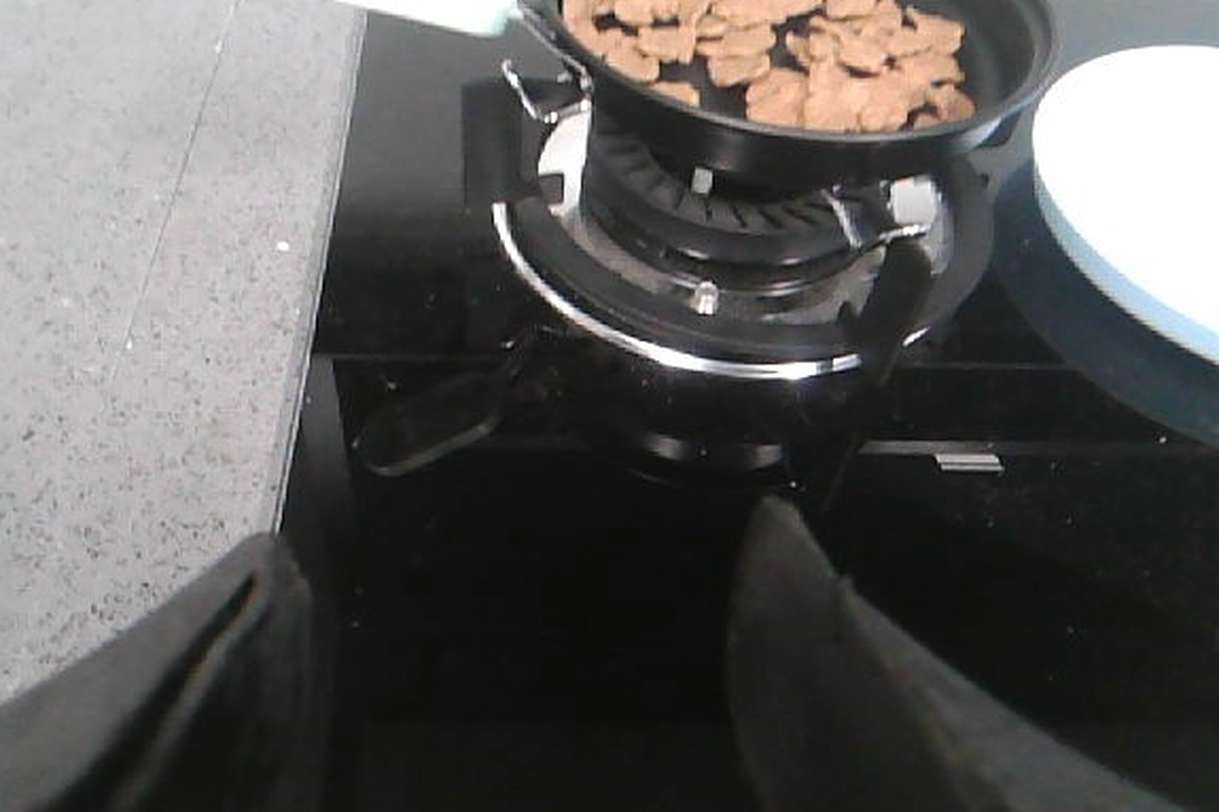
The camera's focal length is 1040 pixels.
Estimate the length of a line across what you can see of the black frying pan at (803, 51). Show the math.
Real size ≈ 15.0 cm
Opposite edges: (569, 51), (1054, 51)
Size in the image = 1054 - 569 = 485 px
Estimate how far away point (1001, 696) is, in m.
0.28
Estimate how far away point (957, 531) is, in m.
0.31
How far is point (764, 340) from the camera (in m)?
0.33
